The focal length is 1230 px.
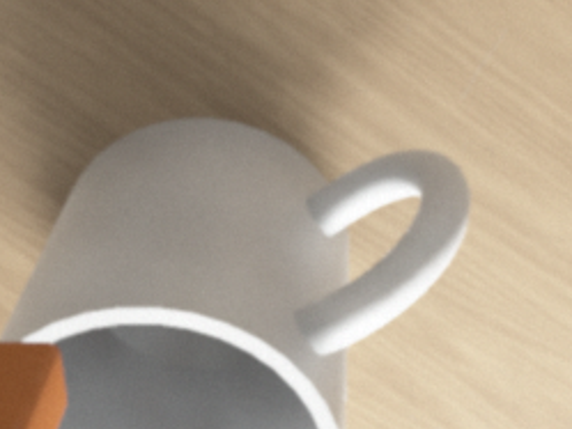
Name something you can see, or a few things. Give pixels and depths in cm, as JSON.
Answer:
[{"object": "mug", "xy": [194, 402], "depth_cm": 30.5}]

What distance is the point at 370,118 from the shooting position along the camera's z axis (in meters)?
0.29

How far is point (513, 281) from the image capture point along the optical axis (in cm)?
30.5

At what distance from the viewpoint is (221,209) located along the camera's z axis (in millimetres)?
251

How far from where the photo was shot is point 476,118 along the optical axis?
28.6 cm

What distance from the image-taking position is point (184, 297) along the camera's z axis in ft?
0.72
